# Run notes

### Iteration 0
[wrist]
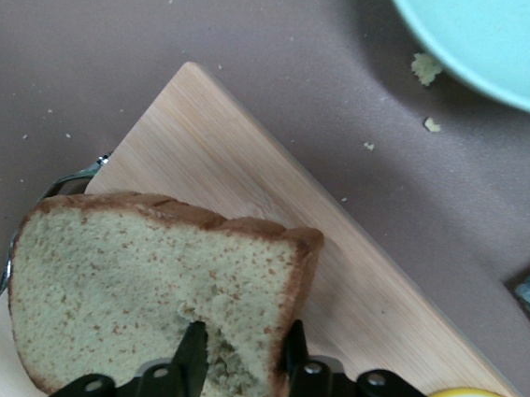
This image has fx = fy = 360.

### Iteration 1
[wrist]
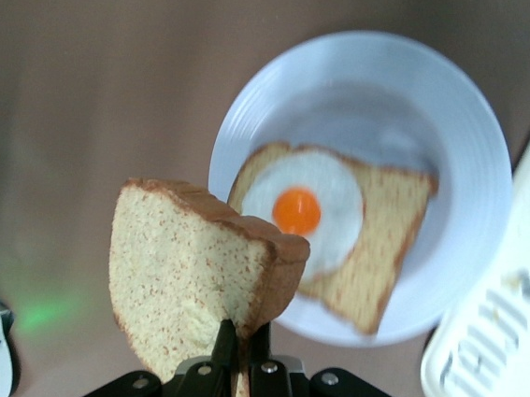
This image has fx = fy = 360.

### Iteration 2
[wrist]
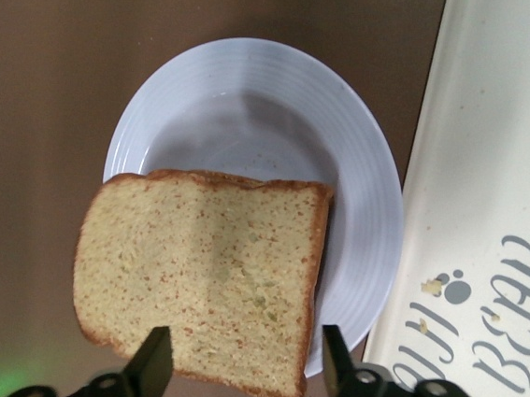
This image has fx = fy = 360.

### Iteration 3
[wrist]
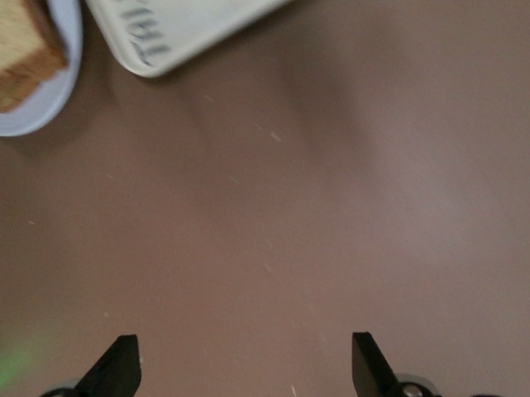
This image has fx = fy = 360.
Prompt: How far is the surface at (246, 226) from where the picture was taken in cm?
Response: 37.3

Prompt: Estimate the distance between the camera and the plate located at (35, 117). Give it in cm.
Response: 36.5

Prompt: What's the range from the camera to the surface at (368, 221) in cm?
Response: 34.0

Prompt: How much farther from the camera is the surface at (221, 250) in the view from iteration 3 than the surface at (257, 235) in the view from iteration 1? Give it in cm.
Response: 23.9

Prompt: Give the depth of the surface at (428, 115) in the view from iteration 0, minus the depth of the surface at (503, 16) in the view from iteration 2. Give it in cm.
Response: -3.7

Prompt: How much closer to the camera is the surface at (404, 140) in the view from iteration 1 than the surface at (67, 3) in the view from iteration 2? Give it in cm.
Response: 7.7

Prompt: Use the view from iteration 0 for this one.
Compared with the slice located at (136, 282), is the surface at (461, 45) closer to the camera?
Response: yes

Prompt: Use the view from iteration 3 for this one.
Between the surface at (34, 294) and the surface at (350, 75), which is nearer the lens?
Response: surface at (350, 75)

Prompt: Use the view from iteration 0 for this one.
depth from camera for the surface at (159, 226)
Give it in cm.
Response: 15.1

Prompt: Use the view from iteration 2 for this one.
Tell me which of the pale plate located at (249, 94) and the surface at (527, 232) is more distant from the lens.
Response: pale plate located at (249, 94)

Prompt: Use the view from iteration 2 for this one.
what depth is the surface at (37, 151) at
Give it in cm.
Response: 37.1

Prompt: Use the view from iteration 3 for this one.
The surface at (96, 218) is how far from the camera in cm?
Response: 41.9

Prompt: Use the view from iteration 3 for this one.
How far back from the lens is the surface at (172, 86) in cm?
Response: 35.3

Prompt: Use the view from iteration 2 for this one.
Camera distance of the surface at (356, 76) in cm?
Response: 22.0

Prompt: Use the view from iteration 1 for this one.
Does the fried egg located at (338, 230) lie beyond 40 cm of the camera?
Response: no

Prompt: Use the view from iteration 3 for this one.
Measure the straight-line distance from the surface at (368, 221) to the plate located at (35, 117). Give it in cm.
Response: 34.5

